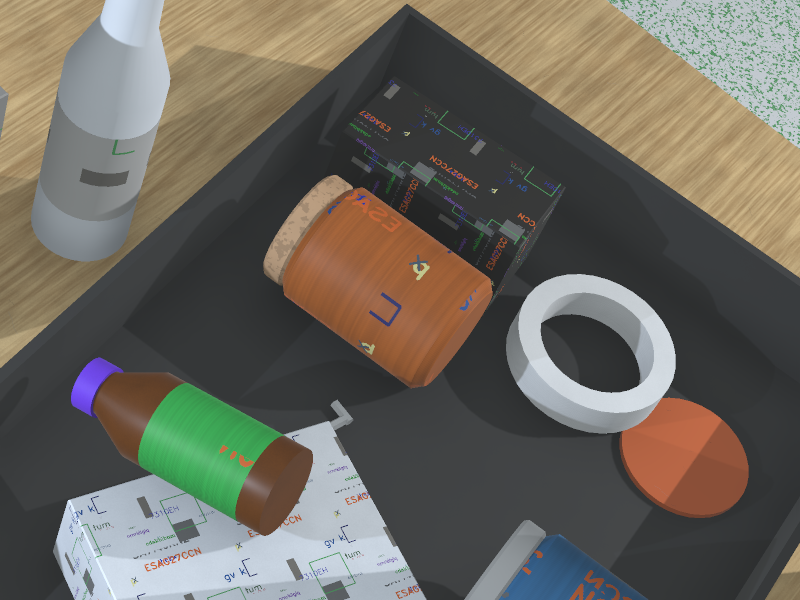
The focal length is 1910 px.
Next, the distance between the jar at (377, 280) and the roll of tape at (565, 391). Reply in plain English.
~14.1 cm

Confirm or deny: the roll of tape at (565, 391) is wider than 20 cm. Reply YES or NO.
NO

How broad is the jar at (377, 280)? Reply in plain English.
It's about 8.0 cm across.

